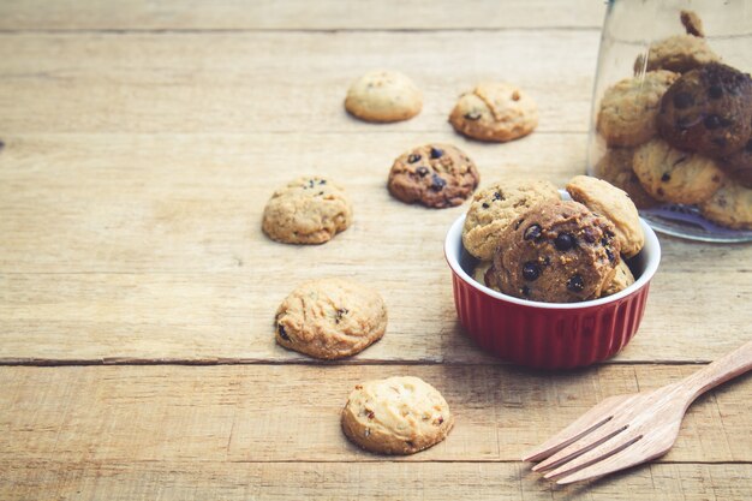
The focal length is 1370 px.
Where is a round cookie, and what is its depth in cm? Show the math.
Location: (556, 254)
Edge pixels: (494, 264), (618, 243)
Apparent size = sqrt((618 - 494)**2 + (264 - 243)**2) = 126 px
True size ~ 4.9 cm
Depth = focal length * true size / apparent size = 1370 * 4.9 / 126 = 53.3 cm
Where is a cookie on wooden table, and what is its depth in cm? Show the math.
Location: (330, 318)
Edge pixels: (275, 323), (386, 314)
Apparent size = sqrt((386 - 275)**2 + (323 - 314)**2) = 111 px
True size ~ 4.8 cm
Depth = focal length * true size / apparent size = 1370 * 4.8 / 111 = 59.2 cm
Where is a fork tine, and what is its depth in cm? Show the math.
Location: (576, 429)
Edge pixels: (523, 460), (622, 398)
Apparent size = sqrt((622 - 523)**2 + (460 - 398)**2) = 117 px
True size ~ 4.6 cm
Depth = focal length * true size / apparent size = 1370 * 4.6 / 117 = 53.9 cm
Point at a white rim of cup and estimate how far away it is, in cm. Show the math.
Location: (632, 288)
Edge pixels: (449, 264), (654, 274)
Apparent size = sqrt((654 - 449)**2 + (274 - 264)**2) = 205 px
True size ~ 8.6 cm
Depth = focal length * true size / apparent size = 1370 * 8.6 / 205 = 57.5 cm
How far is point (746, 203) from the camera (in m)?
0.634
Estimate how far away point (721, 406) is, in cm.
56.3
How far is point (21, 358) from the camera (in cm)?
60.5
